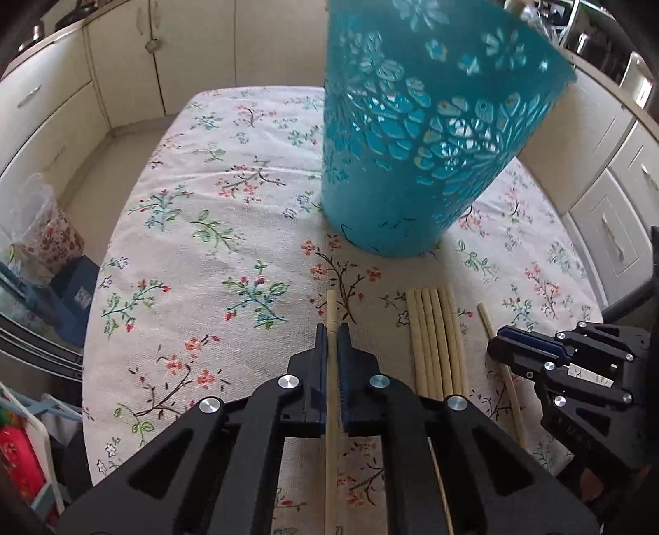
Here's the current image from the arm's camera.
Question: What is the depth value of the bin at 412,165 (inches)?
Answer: 3.9 in

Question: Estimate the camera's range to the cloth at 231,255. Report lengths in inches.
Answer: 6.0 in

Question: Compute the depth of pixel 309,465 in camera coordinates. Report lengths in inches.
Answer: 3.8 in

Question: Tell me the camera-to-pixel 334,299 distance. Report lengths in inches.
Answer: 5.6 in

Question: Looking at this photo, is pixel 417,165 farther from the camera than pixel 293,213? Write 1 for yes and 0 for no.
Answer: 0

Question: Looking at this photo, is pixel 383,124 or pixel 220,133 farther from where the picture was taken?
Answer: pixel 220,133

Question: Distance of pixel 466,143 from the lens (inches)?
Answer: 3.2 in

